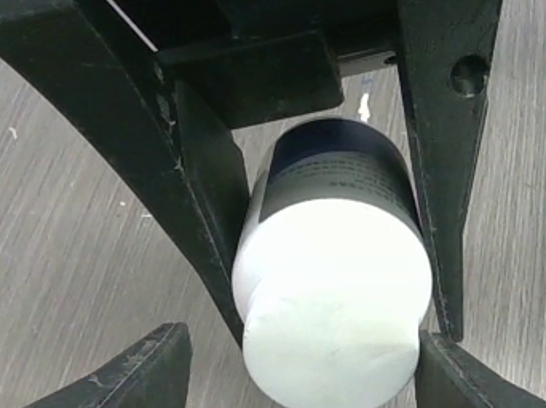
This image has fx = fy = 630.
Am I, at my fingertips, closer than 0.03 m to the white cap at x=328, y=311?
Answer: yes
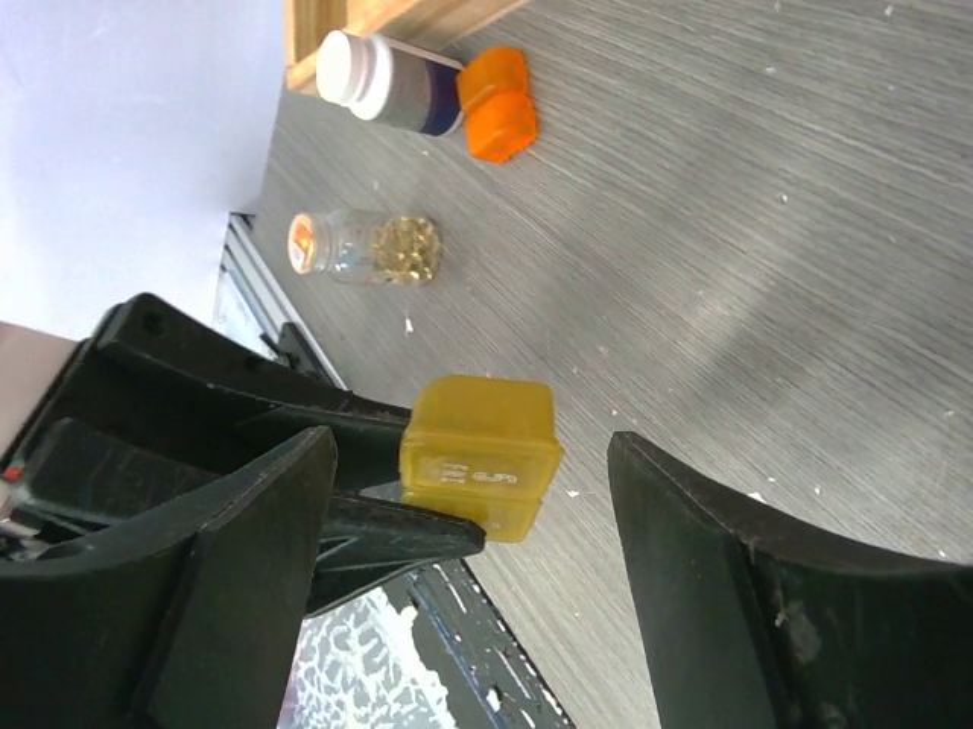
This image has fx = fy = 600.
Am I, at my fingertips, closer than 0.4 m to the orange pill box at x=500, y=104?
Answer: yes
